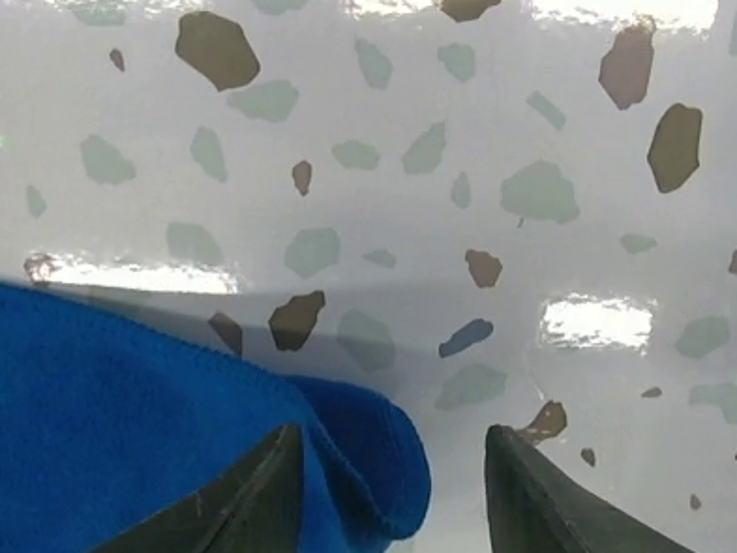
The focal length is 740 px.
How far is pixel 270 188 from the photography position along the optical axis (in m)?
0.193

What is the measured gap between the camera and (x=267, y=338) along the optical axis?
0.205 m

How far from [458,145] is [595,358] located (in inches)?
2.65

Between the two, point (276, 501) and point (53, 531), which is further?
point (53, 531)

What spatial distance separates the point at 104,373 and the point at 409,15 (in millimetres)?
122

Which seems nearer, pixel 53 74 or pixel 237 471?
pixel 237 471

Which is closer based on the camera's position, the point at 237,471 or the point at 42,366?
the point at 237,471

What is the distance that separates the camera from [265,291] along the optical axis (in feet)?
0.659

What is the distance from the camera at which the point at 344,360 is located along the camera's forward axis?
0.669 ft

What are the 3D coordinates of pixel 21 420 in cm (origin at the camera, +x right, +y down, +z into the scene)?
(-9.7, 4.0, 20.6)

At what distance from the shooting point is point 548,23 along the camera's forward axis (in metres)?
0.174

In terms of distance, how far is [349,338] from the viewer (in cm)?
20.2

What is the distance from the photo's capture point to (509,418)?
20.3 centimetres

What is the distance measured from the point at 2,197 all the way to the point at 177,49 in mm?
63

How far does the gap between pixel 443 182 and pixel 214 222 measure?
0.060m

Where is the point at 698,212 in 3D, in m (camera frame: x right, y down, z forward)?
(0.082, -0.016, 0.181)

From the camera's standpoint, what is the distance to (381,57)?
181mm

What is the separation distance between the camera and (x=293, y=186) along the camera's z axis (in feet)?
0.630

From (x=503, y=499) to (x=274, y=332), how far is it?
10.0cm

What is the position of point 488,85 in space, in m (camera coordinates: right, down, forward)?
(0.029, -0.045, 0.179)

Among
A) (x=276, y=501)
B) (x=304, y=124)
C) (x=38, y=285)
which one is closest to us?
(x=276, y=501)

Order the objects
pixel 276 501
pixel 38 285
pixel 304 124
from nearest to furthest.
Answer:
pixel 276 501 < pixel 304 124 < pixel 38 285

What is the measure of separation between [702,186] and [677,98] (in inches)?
0.87
